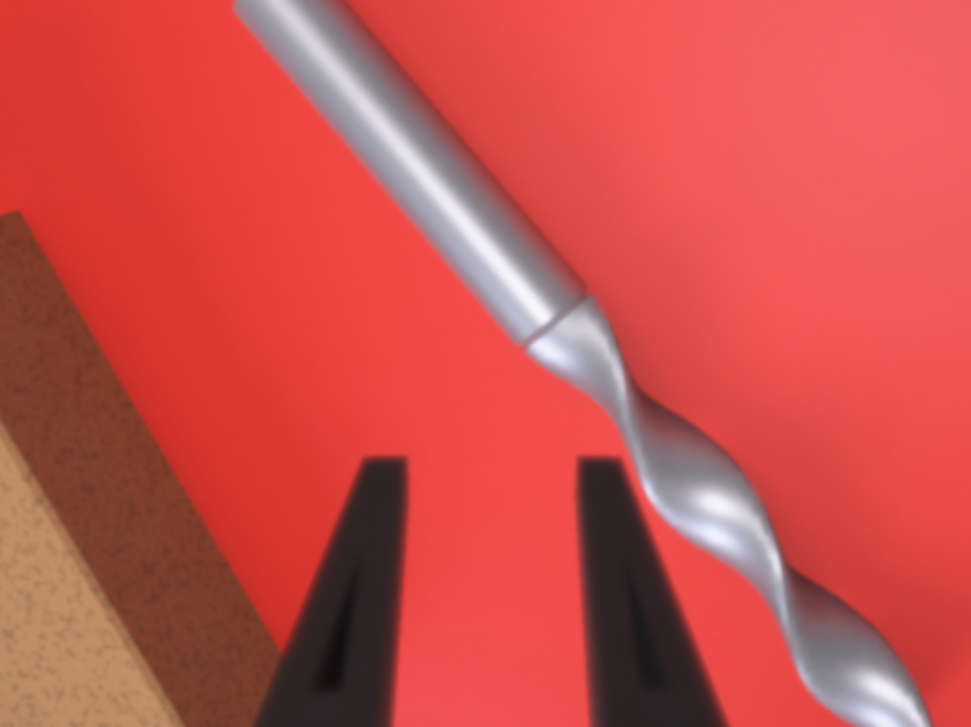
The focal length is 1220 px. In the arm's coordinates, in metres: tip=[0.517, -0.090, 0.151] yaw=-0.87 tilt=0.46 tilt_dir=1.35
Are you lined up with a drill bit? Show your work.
Drill bit: pixel (563, 327)
Spot straight below the gripper: (618, 304)
Error right in the picture: about -0.006 m
Error up in the picture: about 0.000 m
Picture right, in the arm's axes = (cos(yaw), sin(yaw)) = (cos(-0.87), sin(-0.87)) = (0.645, -0.764)
Picture up, in the arm's axes = (-sin(yaw), cos(yaw)) = (0.764, 0.645)
Move = error right * picture right + error up * picture up = -0.006 * (0.645, -0.764) + 0.000 * (0.764, 0.645) = (-0.004, 0.005) m
Goal = tip + move = (0.517, -0.090) + (-0.004, 0.005) = (0.513, -0.085) m
Distance to move = sqrt((-0.004)^2 + 0.005^2) = 0.006 m
Lined up (within 0.02 m)? 0.006 < 0.02, so yes
